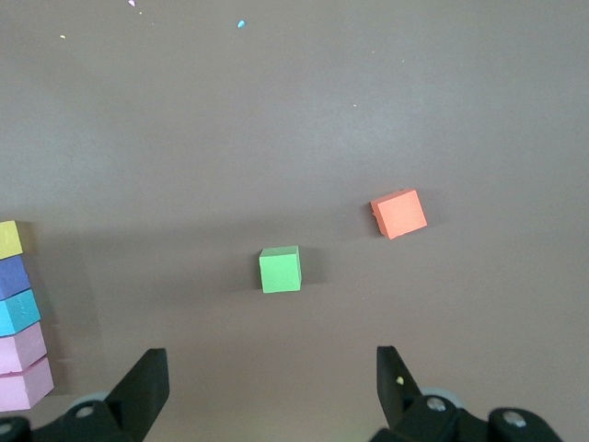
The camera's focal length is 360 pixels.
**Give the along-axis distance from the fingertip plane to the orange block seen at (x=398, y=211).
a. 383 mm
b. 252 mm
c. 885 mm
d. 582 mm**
a

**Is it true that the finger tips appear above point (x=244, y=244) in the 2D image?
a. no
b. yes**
a

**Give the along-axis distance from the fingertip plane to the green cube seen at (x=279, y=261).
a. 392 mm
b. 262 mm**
a

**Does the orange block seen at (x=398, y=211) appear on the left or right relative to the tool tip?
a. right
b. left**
a

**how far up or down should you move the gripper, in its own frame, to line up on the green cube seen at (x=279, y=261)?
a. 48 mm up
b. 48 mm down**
b

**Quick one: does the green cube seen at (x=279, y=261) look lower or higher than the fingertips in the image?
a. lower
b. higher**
b

